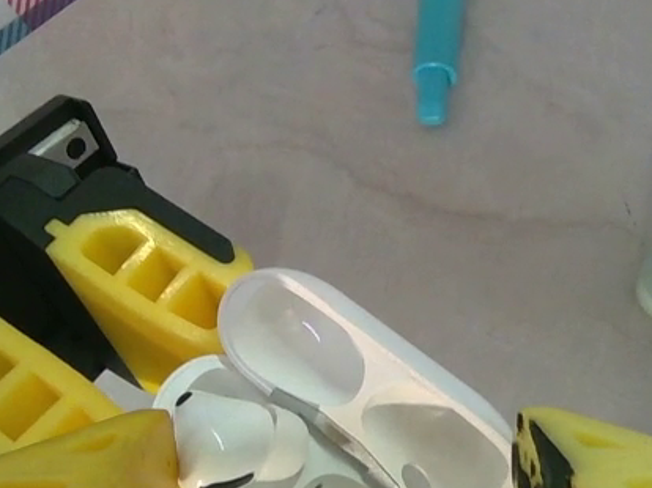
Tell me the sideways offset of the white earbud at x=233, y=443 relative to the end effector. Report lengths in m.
Left 0.017 metres
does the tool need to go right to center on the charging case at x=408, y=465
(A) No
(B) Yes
B
